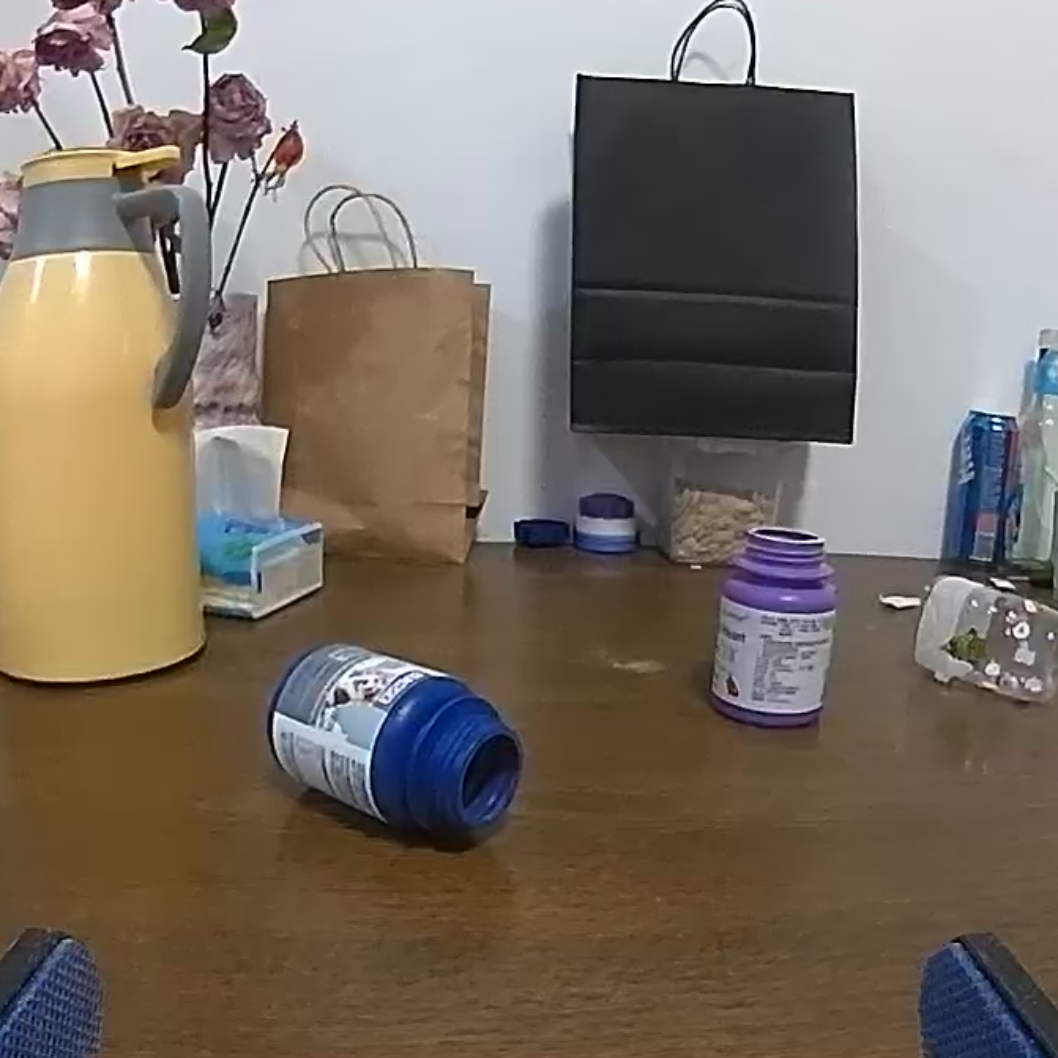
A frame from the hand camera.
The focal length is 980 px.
### Is this statement false or true: the purple bottle at pixel column 781, row 595 is larger than the yellow jug at pixel column 81, row 388 in real life?
false

### If y coordinates were measured upward from the bottom edge of the photo, which of the yellow jug at pixel column 81, row 388 or the purple bottle at pixel column 781, row 595 would have the larger y?
the yellow jug

### In the picture, is moving to the purple bottle at pixel column 781, row 595 from the centre a move away from or towards the left edge?
away from

### To check whether a tray fits between them, you run a ruler from the yellow jug at pixel column 81, row 388 toward the purple bottle at pixel column 781, row 595. Which way in the picture does it point, left or right?
right

### Would the black bag at pixel column 711, row 317 be cut away before the middle if you cropped the photo bit by bit from its left side?
no

